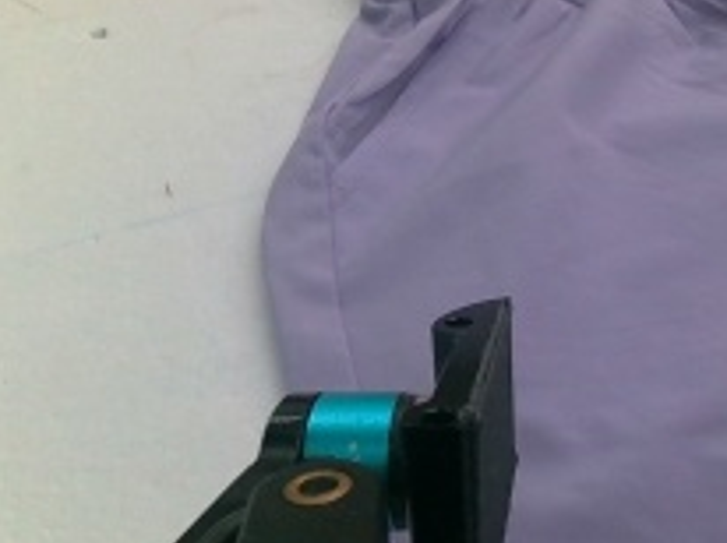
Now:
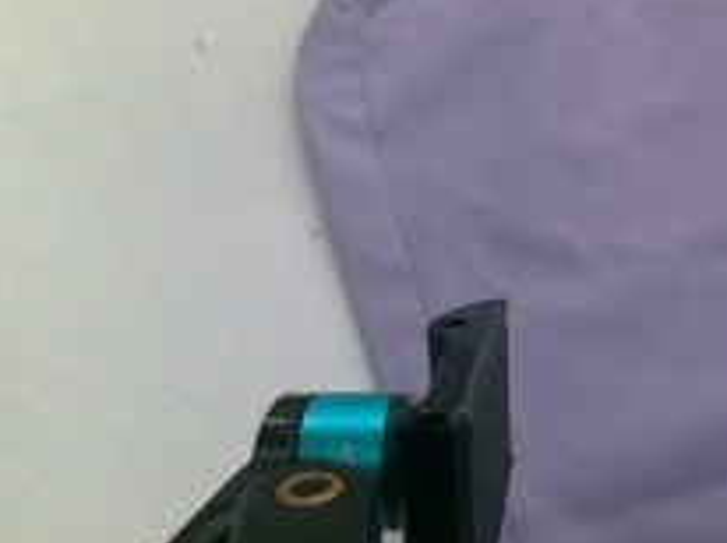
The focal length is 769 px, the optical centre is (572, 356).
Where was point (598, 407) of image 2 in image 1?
out of view
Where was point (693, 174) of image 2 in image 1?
[679, 338]
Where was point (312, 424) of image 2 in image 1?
on the gripper
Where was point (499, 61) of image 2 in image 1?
[478, 206]
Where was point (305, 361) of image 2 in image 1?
out of view
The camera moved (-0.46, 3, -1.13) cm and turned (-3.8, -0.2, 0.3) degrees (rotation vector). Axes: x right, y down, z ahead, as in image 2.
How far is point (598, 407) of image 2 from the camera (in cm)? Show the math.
Match in image 1: out of view, so can't triangulate
Estimated depth ≈ 14.9 cm
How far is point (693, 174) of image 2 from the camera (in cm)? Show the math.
Match in image 1: (679, 338)
Lens distortion: small
Corrected for the turn = (679, 338) rotated by (3.8, 0.2, -0.3) degrees = (682, 286)
Shift in y = 286 - 174 = 112 px
Pixels from centre = 286 - 356 = -70 px
Depth = (focal length * move down - pixels from centre * move ahead) / shift = (769 * 3 - (-70) * (-1.13)) / 112 = (2307 - 79.1) / 112 = 2227.9 / 112 = 19.9 cm
